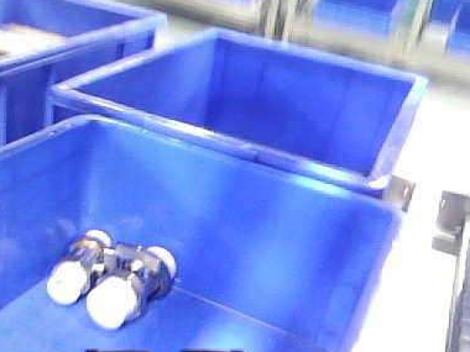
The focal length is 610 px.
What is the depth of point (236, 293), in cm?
62.6
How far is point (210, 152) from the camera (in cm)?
58.8
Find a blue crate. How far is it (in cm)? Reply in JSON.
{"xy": [325, 116], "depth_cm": 95.4}
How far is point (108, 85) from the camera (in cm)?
73.2
